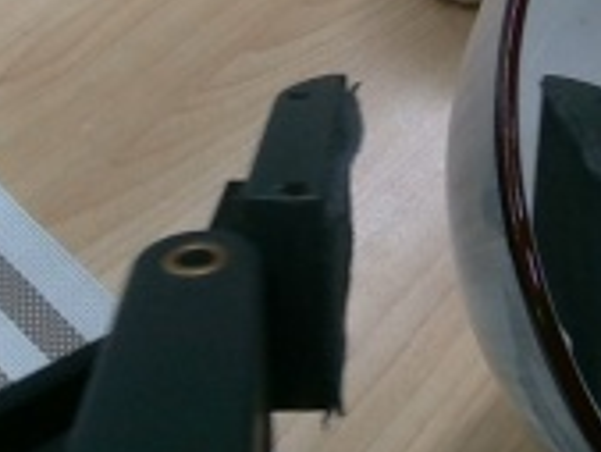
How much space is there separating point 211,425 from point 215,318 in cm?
1.3

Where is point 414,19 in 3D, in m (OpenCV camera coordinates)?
(0.044, -0.079, 0.287)

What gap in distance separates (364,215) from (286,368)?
0.176 m

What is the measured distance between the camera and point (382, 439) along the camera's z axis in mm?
235

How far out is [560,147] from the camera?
3.62 inches

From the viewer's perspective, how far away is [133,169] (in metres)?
0.271

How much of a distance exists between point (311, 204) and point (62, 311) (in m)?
0.190

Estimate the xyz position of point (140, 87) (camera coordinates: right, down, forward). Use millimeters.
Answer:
(-56, -50, 282)

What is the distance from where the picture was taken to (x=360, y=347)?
0.245 m

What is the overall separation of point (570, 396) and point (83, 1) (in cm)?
26.6

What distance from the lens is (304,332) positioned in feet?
0.279

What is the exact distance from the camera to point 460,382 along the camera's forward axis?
239mm

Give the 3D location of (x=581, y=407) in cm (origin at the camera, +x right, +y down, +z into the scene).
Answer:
(2.8, 1.8, 7.7)

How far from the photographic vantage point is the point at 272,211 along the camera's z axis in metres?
0.082

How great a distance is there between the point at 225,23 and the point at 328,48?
40 millimetres

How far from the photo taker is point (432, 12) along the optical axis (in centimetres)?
28.8

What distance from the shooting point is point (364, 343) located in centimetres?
24.5

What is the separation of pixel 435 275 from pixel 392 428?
50mm

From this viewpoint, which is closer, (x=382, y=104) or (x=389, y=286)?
(x=389, y=286)
